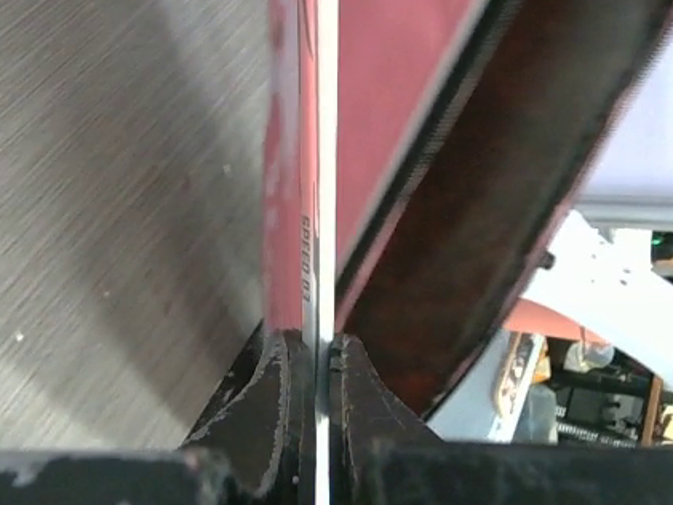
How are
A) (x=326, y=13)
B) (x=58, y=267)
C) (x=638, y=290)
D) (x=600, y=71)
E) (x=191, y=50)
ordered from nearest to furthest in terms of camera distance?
1. (x=326, y=13)
2. (x=600, y=71)
3. (x=58, y=267)
4. (x=191, y=50)
5. (x=638, y=290)

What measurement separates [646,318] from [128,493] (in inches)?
18.83

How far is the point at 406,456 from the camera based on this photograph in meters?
0.034

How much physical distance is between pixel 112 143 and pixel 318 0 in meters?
0.242

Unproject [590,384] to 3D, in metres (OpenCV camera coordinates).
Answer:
(1.281, 0.666, 3.150)

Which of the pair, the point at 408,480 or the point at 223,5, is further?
the point at 223,5

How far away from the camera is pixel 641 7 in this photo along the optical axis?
0.727 feet

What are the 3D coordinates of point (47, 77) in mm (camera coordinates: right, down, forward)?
(-133, -81, 288)

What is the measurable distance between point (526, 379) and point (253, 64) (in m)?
0.695

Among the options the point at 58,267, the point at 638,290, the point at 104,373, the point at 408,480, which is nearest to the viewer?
the point at 408,480

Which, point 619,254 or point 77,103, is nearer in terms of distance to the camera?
point 77,103

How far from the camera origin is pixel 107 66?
315 millimetres

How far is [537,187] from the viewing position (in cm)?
26.5

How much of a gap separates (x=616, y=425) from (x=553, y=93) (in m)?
3.335

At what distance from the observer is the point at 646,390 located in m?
2.930

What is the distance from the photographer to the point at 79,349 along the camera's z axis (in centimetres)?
31.2

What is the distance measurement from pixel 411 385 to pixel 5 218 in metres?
0.212

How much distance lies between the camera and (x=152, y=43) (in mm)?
338

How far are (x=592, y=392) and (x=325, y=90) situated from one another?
3.395 meters

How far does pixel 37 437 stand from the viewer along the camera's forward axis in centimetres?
29.6

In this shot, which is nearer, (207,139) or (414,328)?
(414,328)

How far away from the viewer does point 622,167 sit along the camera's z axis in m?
0.743

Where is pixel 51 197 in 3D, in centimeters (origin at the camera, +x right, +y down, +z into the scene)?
(-13.4, -2.6, 29.4)
